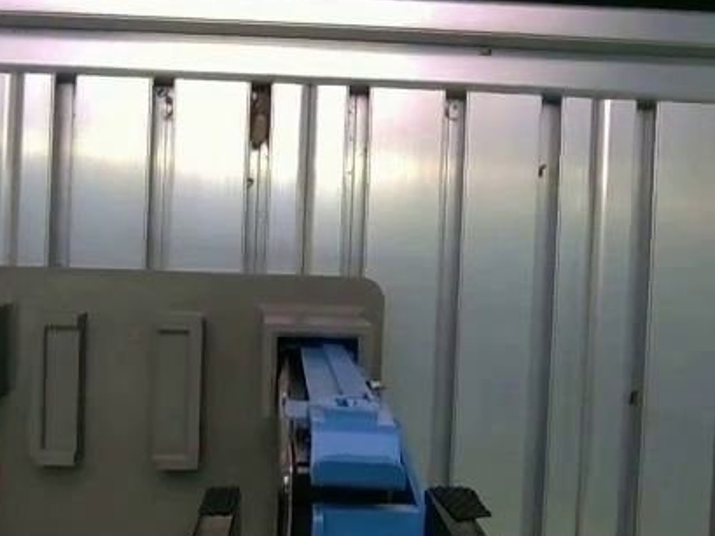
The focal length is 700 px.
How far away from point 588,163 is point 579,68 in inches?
1.54

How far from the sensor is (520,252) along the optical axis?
0.295 m

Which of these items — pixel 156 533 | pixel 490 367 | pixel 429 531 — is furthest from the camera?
pixel 490 367

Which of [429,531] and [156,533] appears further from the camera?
[156,533]

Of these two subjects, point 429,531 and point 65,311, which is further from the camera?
point 65,311

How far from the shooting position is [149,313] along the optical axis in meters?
0.267

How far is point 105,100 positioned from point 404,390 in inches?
6.72

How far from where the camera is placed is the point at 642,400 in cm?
30.4

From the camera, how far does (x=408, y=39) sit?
0.287m

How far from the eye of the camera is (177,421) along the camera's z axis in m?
0.264

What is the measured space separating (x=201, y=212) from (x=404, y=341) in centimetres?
9.9

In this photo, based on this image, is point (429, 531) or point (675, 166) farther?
point (675, 166)

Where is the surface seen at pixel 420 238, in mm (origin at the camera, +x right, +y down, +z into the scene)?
(25, -12, 290)

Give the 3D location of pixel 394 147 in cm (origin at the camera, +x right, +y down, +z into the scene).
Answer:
(1.5, -5.0, 28.7)

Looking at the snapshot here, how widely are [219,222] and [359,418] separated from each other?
0.531 feet

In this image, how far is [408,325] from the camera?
0.290m

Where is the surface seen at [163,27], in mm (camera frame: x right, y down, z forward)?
(-79, -99, 275)

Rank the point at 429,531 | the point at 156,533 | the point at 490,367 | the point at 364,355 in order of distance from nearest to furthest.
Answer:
the point at 429,531, the point at 364,355, the point at 156,533, the point at 490,367

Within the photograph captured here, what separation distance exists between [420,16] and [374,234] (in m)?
0.091

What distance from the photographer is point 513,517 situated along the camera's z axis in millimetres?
299

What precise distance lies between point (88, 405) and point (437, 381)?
0.142 meters

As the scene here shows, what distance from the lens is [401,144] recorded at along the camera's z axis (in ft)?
0.942

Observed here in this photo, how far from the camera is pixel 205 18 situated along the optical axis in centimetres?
27.4
